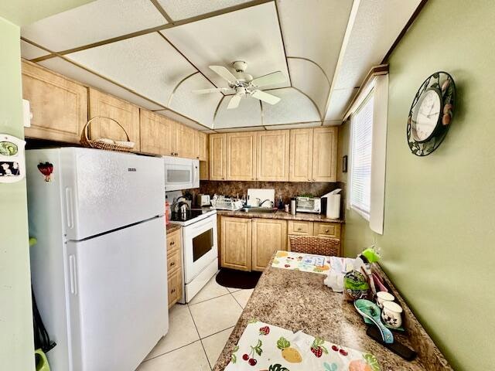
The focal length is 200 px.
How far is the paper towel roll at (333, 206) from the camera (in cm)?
283.2
